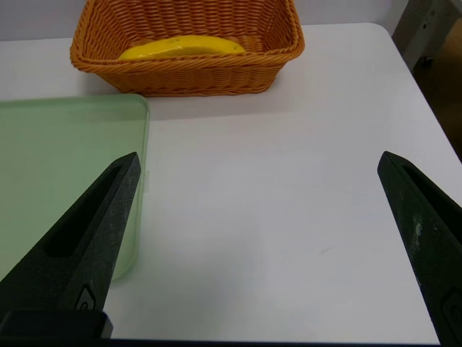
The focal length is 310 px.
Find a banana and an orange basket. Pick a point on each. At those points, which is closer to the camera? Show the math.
Banana: pixel (188, 45), depth ≈ 44.9 cm
Orange basket: pixel (122, 24), depth ≈ 49.9 cm
Compare the depths: 44.9 < 49.9
Closer to the camera: banana
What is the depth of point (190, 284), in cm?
32.0
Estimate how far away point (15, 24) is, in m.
0.52
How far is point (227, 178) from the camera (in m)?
0.39
